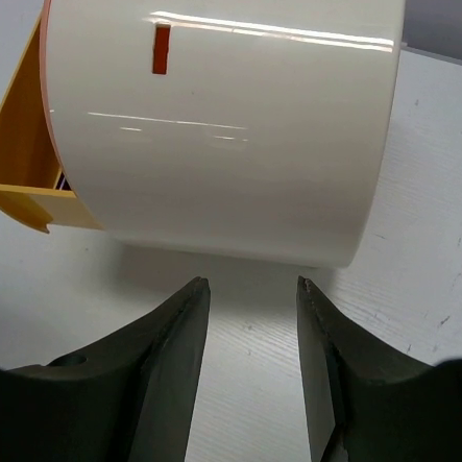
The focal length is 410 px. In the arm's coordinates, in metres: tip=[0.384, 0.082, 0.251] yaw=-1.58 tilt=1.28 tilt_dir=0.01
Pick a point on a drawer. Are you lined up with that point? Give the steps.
Drawer: at (17, 173)
Where the gripper would land if lowered vertically: (283, 361)
Error right in the image ≈ -0.182 m
Error up in the image ≈ 0.114 m
Image right, in the arm's axes = (cos(yaw), sin(yaw)) = (cos(-1.58), sin(-1.58)) = (-0.009, -1.000)
Image up, in the arm's axes = (-sin(yaw), cos(yaw)) = (1.000, -0.009)
Move = error right × image right + error up × image up = -0.182 × (-0.009, -1.000) + 0.114 × (1.000, -0.009) = (0.116, 0.181) m
Goal = tip + move = (0.384, 0.082) + (0.116, 0.181) = (0.500, 0.263) m
Length of the move = √(0.116² + 0.181²) = 0.215 m
Lined up (within 0.02 m)? 0.215 ≥ 0.02, so no
